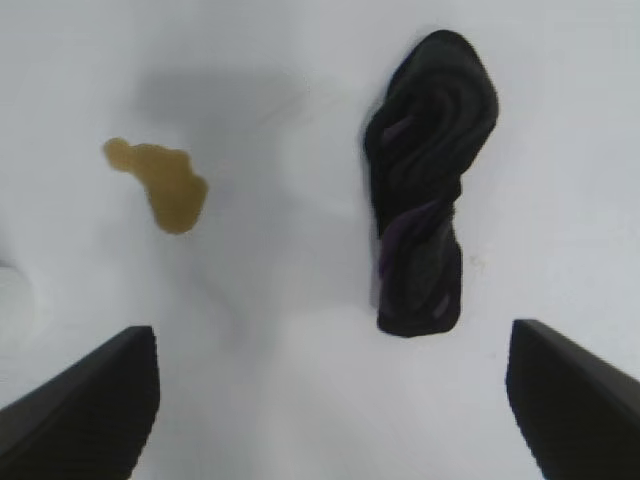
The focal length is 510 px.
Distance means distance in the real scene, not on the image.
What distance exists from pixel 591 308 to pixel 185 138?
0.224 m

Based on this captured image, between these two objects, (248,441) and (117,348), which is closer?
(117,348)

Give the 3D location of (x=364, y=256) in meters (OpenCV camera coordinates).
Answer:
(0.021, 0.014, 0.261)

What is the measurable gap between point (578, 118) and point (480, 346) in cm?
11.3

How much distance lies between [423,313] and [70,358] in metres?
0.219

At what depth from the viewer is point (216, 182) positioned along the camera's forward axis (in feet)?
0.936

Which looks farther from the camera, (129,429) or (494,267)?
(494,267)

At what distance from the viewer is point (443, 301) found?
22.9cm

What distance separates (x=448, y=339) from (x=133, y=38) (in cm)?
24.3

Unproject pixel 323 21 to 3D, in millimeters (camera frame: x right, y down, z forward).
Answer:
(0, -107, 267)

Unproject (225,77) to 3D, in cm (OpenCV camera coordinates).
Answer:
(-5.4, -8.4, 28.4)

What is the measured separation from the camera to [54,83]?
318 millimetres

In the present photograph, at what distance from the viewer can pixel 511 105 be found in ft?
0.786

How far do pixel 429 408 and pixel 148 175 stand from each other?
199mm

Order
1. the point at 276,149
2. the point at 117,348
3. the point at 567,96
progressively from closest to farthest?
the point at 117,348 < the point at 567,96 < the point at 276,149

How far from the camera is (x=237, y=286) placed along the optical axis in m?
0.281

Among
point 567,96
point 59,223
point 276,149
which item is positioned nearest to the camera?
point 567,96

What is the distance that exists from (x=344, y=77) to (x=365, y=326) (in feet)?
0.419

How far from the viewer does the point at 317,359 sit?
0.878 ft

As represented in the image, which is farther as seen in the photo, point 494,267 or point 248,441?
point 248,441

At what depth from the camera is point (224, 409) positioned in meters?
0.283

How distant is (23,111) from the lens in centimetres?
32.5

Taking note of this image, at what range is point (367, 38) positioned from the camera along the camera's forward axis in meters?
0.260
